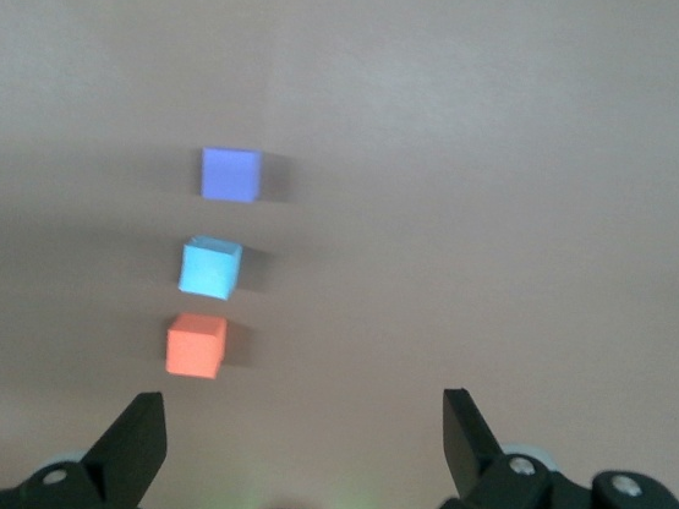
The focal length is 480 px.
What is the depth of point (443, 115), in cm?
60.4
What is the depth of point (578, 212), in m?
0.63
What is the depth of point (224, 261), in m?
0.59
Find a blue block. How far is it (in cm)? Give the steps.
Pixel: (212, 260)
Edge pixels: (204, 295), (215, 239)
Span in pixels = sqrt((215 - 204)^2 + (295 - 239)^2) = 57 px
Actual span ≈ 7.6 cm
Depth = focal length * actual span / span in pixels = 480 * 7.6 / 57 = 64.0 cm
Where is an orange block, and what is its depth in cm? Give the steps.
Pixel: (195, 337)
Edge pixels: (192, 375), (199, 315)
Span in pixels = sqrt((199 - 192)^2 + (375 - 315)^2) = 60 px
Actual span ≈ 8.0 cm
Depth = focal length * actual span / span in pixels = 480 * 8.0 / 60 = 64.0 cm
